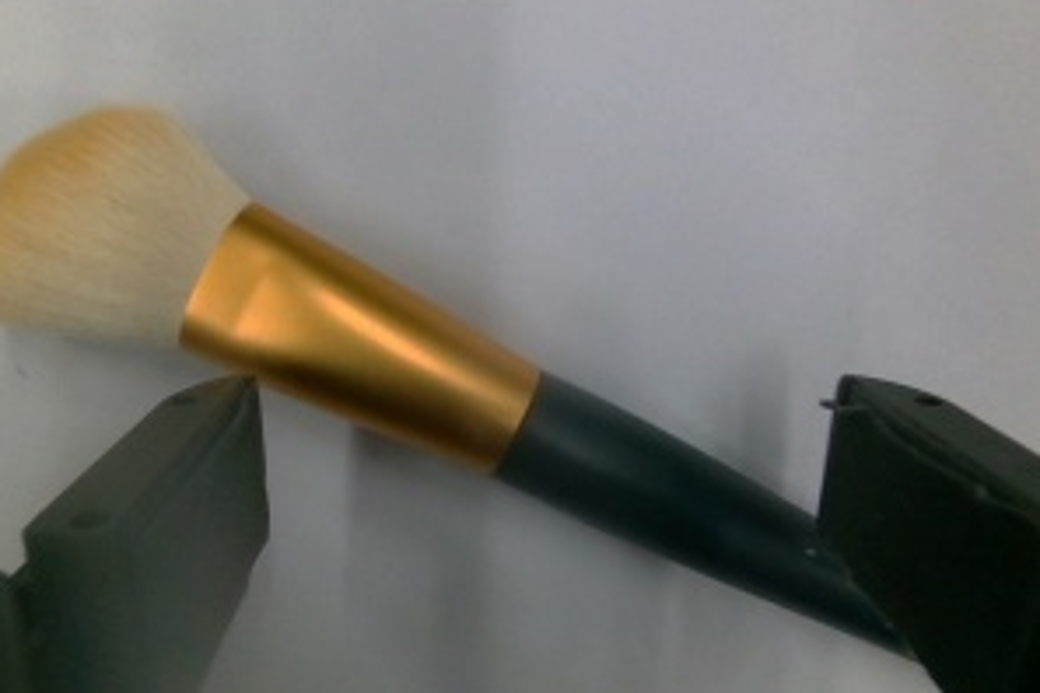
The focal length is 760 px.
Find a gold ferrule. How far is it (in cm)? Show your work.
Position in the image: (302, 316)
Edges: (205, 267), (515, 422)
Size in the image = √((515 − 205)² + (422 − 267)²) = 347 px
Actual size ≈ 4.6 cm
Distance from the camera = focal length × actual size ÷ size in the image = 760 × 4.6 ÷ 347 = 10.1 cm
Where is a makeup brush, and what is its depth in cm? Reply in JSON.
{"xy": [120, 246], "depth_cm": 9.6}
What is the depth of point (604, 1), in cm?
11.1
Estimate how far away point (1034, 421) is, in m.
0.117
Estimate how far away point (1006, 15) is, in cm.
11.1
